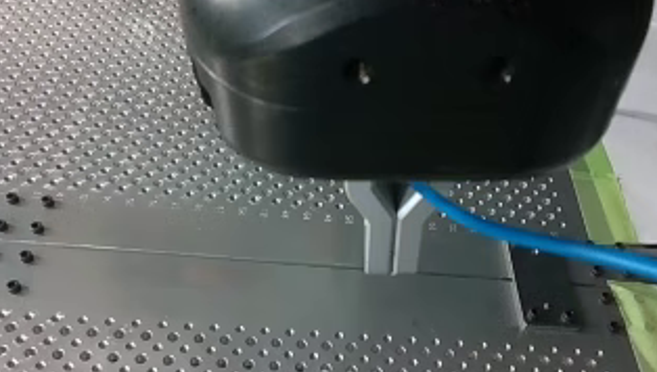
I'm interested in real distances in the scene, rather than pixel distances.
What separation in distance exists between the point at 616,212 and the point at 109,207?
490 mm

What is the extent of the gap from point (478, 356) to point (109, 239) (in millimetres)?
326

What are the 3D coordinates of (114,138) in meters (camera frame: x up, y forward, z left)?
(0.045, 0.632, 0.209)

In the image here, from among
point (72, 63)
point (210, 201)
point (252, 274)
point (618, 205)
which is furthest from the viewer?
point (72, 63)

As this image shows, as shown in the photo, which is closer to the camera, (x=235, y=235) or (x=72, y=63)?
(x=235, y=235)

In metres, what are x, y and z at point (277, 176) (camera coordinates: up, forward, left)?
(0.009, 0.621, 0.050)

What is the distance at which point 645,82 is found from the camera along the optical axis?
81.2 cm

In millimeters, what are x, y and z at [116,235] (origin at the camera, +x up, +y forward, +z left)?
(-43, 553, 183)

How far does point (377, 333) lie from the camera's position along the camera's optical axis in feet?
1.68

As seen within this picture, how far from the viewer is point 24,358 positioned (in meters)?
0.47

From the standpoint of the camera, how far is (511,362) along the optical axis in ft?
1.66

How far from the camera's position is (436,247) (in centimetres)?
58.1

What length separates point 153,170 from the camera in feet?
2.00

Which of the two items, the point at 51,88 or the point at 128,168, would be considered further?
the point at 51,88

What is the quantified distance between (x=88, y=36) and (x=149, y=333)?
395 millimetres

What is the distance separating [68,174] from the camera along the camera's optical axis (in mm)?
595

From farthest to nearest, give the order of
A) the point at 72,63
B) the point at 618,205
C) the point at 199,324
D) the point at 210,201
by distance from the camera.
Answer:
the point at 72,63 → the point at 618,205 → the point at 210,201 → the point at 199,324

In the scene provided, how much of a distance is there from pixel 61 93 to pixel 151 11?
0.17 meters

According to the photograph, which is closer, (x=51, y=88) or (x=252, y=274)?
(x=252, y=274)

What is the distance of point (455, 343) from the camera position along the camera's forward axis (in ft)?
1.68

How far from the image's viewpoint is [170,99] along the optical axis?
2.233 feet

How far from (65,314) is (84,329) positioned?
0.069 ft

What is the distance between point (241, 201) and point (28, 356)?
21.7 centimetres
